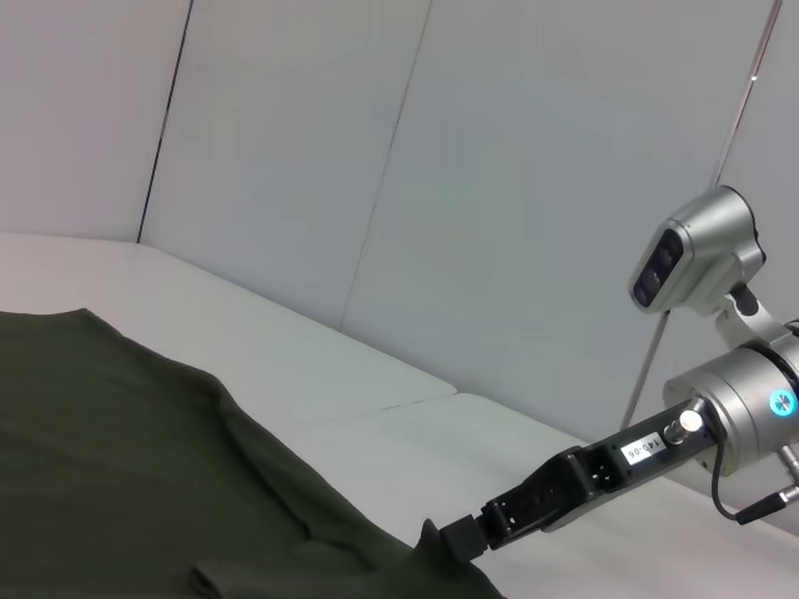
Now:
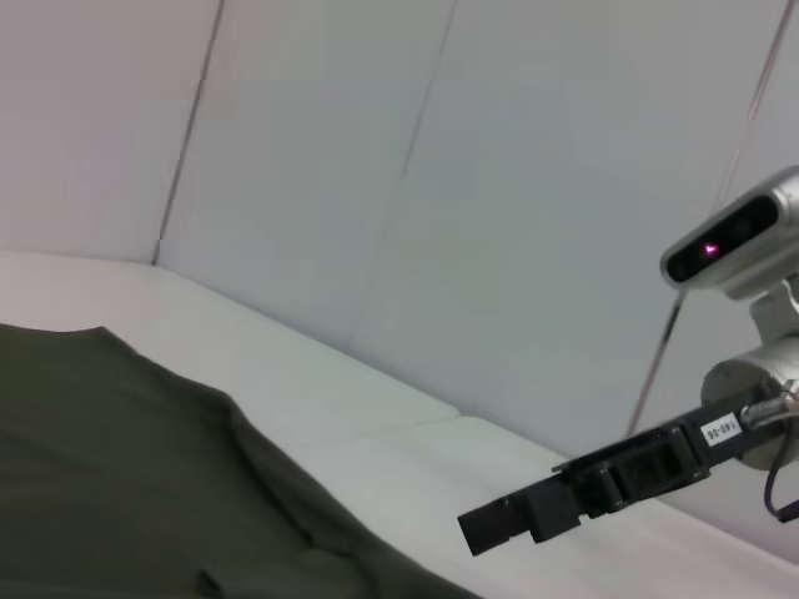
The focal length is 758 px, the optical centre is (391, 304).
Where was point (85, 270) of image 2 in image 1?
[67, 249]
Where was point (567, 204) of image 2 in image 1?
[564, 173]
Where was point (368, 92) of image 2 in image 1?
[356, 60]
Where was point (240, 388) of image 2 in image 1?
[230, 370]
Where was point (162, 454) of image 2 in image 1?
[149, 443]
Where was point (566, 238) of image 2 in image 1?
[563, 209]
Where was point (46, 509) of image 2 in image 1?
[25, 506]
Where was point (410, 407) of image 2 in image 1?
[405, 385]
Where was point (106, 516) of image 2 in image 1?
[90, 511]
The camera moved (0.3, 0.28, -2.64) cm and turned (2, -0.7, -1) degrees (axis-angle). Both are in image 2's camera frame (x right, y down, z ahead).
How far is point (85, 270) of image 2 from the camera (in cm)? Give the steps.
Match in image 1: (67, 249)
Lens distortion: small
With the camera's turn undone = (67, 249) rotated by (-2, 0.7, 1) degrees = (79, 270)
Disparity in x = 79 − 85 = -6 px, too small to triangulate
Depth ≈ 104.0 cm
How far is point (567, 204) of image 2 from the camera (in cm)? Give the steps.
Match in image 1: (564, 173)
Lens distortion: small
With the camera's turn undone = (564, 173) rotated by (-2, 0.7, 1) degrees = (575, 203)
Disparity in x = 575 − 567 = 8 px, too small to triangulate
Depth ≈ 89.0 cm
